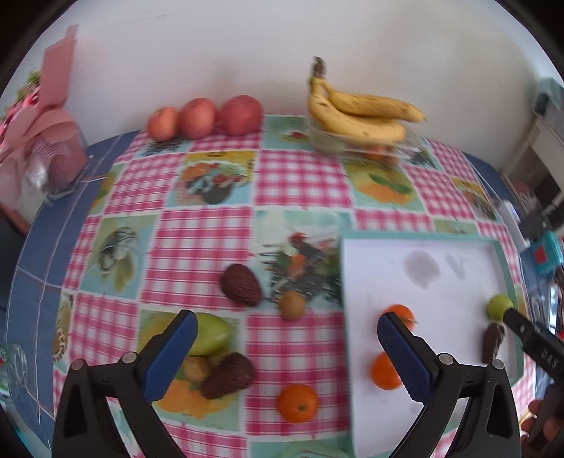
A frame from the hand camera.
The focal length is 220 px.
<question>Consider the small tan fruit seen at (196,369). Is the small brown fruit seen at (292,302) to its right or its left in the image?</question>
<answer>right</answer>
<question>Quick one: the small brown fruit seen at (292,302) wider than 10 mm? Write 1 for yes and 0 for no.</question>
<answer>1</answer>
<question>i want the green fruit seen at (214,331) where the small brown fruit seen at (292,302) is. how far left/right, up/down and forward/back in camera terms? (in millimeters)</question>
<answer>64 mm right, 20 mm up, 23 mm forward</answer>
